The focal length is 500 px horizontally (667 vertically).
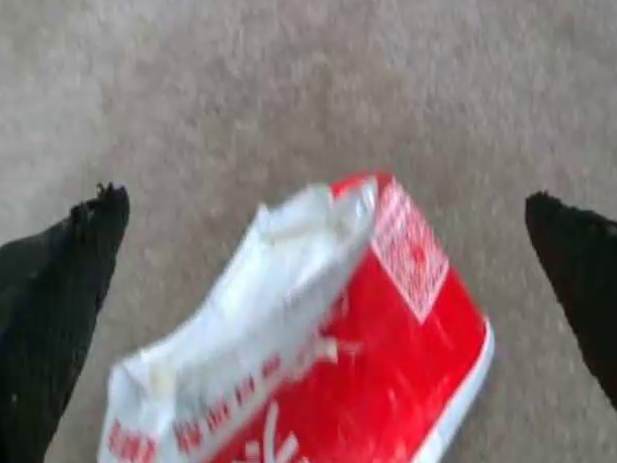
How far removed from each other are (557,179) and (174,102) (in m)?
0.185

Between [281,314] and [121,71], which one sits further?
[121,71]

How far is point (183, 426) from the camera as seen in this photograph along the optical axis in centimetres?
14.0

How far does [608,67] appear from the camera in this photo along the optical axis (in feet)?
0.877

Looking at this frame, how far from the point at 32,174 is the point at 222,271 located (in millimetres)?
83

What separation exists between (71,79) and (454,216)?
0.177 m

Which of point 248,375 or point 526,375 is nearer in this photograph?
point 248,375

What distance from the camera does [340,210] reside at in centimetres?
15.7

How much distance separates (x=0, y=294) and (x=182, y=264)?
11.9 centimetres

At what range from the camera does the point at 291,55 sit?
0.765 feet

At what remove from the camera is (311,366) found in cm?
17.0

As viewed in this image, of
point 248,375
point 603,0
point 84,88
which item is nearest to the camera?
point 248,375

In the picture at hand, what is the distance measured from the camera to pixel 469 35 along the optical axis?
0.256 meters

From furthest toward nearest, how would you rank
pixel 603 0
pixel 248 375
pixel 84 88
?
pixel 603 0
pixel 84 88
pixel 248 375

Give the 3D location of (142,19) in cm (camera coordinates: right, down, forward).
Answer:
(-7.8, -7.4, 22.4)

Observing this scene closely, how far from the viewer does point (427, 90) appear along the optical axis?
0.242 meters

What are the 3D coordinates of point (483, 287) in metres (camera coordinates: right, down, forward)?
(0.077, 0.018, 0.221)

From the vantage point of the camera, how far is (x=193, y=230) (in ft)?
0.666

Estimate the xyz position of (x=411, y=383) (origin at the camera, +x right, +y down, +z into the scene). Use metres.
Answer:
(0.037, 0.042, 0.183)

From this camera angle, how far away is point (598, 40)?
271mm

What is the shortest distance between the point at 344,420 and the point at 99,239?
0.100 m

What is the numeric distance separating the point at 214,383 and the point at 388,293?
0.072m

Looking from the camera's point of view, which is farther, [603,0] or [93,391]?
[603,0]
